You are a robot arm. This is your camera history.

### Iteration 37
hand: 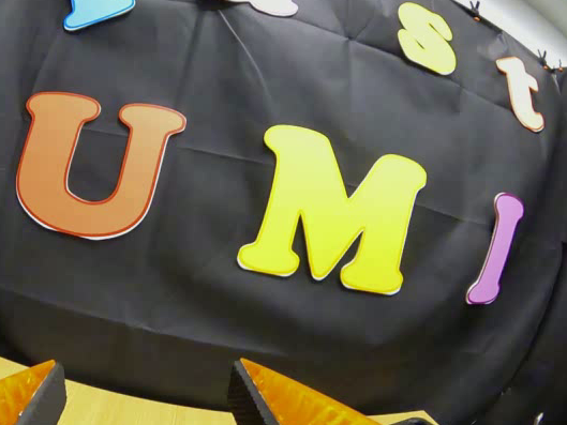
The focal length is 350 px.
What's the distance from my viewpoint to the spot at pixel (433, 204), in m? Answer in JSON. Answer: {"estimate_m": 0.669}
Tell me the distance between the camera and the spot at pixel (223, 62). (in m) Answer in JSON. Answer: {"estimate_m": 0.600}

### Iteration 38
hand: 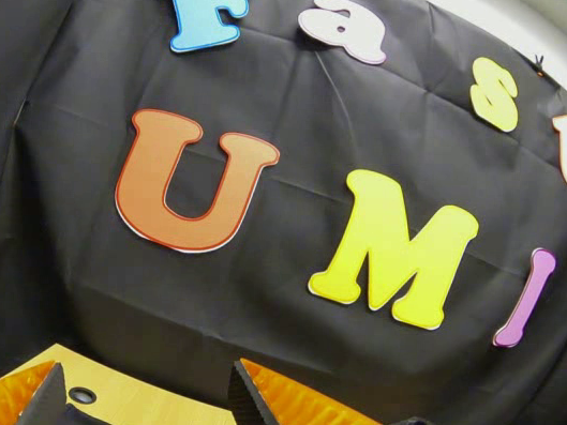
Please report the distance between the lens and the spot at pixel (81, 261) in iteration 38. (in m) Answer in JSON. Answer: {"estimate_m": 0.610}
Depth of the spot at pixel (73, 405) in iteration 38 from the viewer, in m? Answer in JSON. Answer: {"estimate_m": 0.416}
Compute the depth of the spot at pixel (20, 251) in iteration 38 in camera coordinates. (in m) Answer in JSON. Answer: {"estimate_m": 0.589}
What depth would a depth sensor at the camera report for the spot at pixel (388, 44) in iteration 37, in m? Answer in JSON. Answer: {"estimate_m": 0.681}
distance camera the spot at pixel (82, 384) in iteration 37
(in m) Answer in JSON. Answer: {"estimate_m": 0.504}
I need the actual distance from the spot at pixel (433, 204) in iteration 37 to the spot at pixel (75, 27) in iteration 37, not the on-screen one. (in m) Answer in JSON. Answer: {"estimate_m": 0.858}
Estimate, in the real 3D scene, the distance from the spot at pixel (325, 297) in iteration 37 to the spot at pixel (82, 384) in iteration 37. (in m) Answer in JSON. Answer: {"estimate_m": 0.507}
